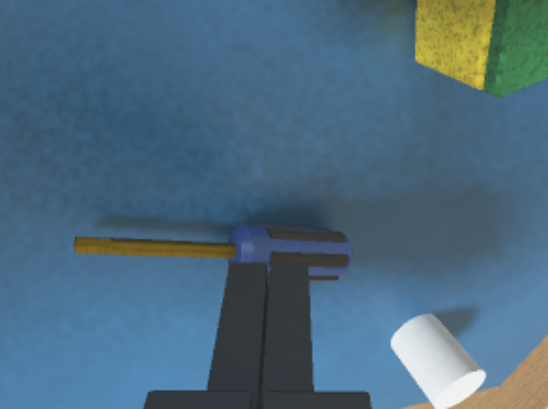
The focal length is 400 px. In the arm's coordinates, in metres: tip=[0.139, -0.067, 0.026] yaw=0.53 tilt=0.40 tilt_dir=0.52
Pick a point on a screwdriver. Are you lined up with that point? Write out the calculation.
Screwdriver: pixel (245, 247)
Spot straight below the gripper: (251, 251)
Gap right in the picture ~ -0.002 m
Gap up in the picture ~ 0.000 m
Picture right, in the arm's axes = (cos(yaw), sin(yaw)) = (cos(0.53), sin(0.53)) = (0.863, 0.506)
Picture up, in the arm's axes = (-sin(yaw), cos(yaw)) = (-0.506, 0.863)
Move = gap right * picture right + gap up * picture up = -0.002 * (0.863, 0.506) + 0.000 * (-0.506, 0.863) = (-0.002, -0.001) m
Target = tip + move = (0.139, -0.067) + (-0.002, -0.001) = (0.137, -0.068) m
Length of the move = sqrt((-0.002)**2 + (-0.001)**2) = 0.002 m
Lined up (within 0.02 m)? 0.002 < 0.02, so yes
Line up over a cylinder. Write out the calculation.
Cylinder: pixel (436, 361)
Spot straight below the gripper: (251, 251)
Gap right in the picture ~ 0.098 m
Gap up in the picture ~ -0.110 m
Picture right, in the arm's axes = (cos(yaw), sin(yaw)) = (cos(0.53), sin(0.53)) = (0.863, 0.506)
Picture up, in the arm's axes = (-sin(yaw), cos(yaw)) = (-0.506, 0.863)
Move = gap right * picture right + gap up * picture up = 0.098 * (0.863, 0.506) + (-0.110) * (-0.506, 0.863) = (0.140, -0.045) m
Target = tip + move = (0.139, -0.067) + (0.140, -0.045) = (0.279, -0.112) m
Length of the move = sqrt(0.140**2 + (-0.045)**2) = 0.147 m
Lined up already (within 0.02 m)? 0.147 >= 0.02, so no
